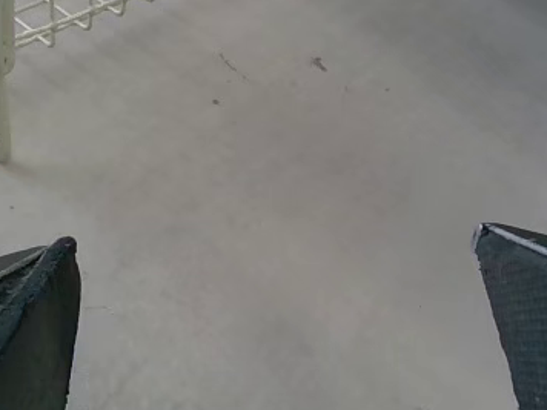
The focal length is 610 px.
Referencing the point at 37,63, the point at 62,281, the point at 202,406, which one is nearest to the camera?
the point at 62,281

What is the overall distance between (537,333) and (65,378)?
0.222 ft

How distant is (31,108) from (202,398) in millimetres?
104

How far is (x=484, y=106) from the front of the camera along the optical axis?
252mm

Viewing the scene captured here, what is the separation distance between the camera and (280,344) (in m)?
0.154

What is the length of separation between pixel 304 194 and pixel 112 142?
2.42 inches

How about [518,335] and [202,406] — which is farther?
[202,406]

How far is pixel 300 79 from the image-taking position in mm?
231

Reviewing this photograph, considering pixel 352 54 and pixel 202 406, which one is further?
pixel 352 54

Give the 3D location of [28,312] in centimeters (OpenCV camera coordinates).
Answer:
(-3.0, 1.3, 7.2)

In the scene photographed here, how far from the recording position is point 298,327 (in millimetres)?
158

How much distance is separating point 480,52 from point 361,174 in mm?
113

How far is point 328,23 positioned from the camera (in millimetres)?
262

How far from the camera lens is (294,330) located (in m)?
0.158

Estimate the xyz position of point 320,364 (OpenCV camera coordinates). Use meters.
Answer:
(0.012, 0.040, 0.153)

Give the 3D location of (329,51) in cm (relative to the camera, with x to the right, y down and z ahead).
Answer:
(2.2, -6.2, 24.9)

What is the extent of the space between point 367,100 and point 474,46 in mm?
79

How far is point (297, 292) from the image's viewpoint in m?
0.166

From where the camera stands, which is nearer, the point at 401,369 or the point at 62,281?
the point at 62,281

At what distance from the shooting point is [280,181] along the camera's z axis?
19.2 cm

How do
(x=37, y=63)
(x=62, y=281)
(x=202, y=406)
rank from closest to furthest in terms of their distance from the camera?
(x=62, y=281) → (x=202, y=406) → (x=37, y=63)

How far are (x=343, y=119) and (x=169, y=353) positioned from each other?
115mm

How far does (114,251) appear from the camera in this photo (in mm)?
157
